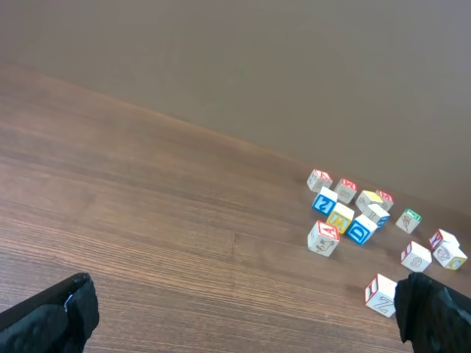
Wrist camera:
For the pale bird cube at (324, 238), is its width over 5.5 centimetres? (Y/N)
Answer: N
Say how far the pale wooden cube at (320, 179) is from the pale bird cube at (324, 238). Roughly is fine. Say it as you would aloud.
Answer: Sixteen centimetres
what depth is the pale bird cube at (324, 238) at
Roughly is fine. Say it as you would aloud.
Answer: Forty-one centimetres
